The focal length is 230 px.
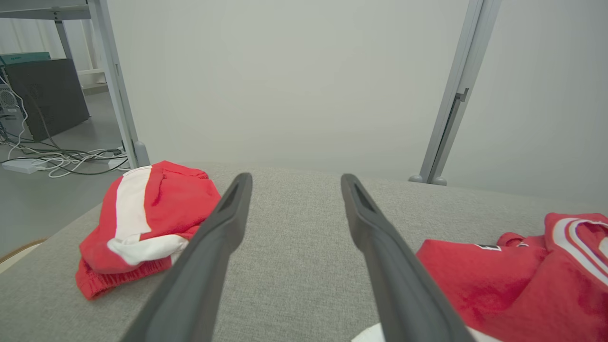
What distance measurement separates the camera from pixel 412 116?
627 mm

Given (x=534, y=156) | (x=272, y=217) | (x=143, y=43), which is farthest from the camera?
(x=143, y=43)

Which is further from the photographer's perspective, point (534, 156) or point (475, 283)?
point (534, 156)

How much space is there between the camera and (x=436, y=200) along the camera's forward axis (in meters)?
0.363

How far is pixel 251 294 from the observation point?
0.210 meters

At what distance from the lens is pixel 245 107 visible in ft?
2.297

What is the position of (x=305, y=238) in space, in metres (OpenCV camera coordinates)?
(0.003, 0.083, 0.273)

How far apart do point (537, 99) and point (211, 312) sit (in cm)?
81.6

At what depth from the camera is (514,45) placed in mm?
516

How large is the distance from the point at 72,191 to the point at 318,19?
46.13 inches

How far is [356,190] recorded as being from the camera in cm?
9.4

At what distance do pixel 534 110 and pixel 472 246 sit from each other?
1.999ft

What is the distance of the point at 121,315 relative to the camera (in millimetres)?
191

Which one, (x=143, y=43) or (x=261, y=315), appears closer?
(x=261, y=315)

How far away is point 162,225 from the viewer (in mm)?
227

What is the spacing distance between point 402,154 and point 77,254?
707 millimetres

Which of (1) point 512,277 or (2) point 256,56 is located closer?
(1) point 512,277

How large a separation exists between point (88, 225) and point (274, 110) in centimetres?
50.2

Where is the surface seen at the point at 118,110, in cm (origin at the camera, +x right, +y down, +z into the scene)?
(-65.5, -20.4, 80.6)

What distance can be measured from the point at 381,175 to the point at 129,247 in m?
0.661

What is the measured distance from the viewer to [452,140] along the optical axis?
2.098 ft

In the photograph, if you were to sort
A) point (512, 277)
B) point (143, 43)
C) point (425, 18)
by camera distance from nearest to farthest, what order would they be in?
1. point (512, 277)
2. point (425, 18)
3. point (143, 43)

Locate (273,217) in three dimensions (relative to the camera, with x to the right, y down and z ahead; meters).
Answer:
(-0.038, 0.066, 0.305)
